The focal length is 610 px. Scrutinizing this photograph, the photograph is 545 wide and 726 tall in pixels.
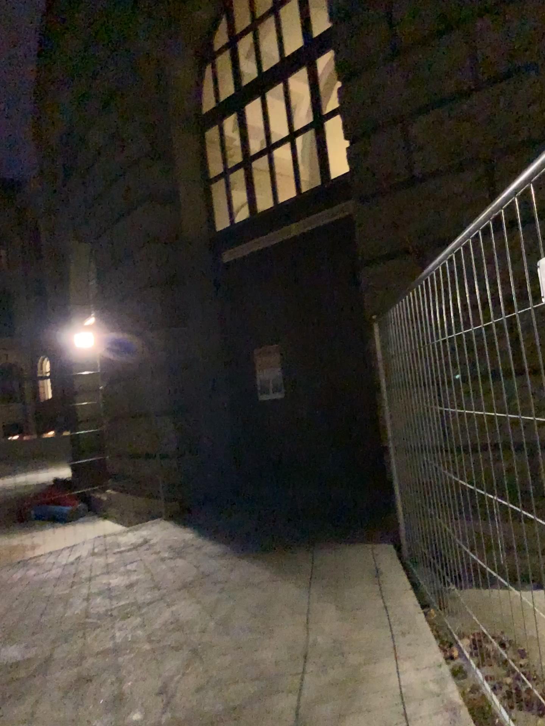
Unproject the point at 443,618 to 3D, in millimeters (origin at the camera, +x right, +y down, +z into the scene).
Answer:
(822, 1262, 2904)

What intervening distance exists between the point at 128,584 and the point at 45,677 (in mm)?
1350

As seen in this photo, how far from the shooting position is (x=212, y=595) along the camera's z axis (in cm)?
392

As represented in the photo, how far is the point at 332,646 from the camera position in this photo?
302 centimetres

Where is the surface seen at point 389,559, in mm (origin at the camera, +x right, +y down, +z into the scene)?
(817, 1416, 4211)

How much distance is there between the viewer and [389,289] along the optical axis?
471cm

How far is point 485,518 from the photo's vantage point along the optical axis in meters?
2.11

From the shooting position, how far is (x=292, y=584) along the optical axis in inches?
155

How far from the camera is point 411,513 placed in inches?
146

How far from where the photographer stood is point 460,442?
2.33 meters

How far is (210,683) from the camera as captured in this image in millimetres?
2791

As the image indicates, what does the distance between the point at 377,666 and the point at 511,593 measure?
1.07m

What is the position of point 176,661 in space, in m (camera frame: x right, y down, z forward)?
(-0.48, 1.55, 3.07)

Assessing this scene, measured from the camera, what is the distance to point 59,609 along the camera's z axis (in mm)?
4082
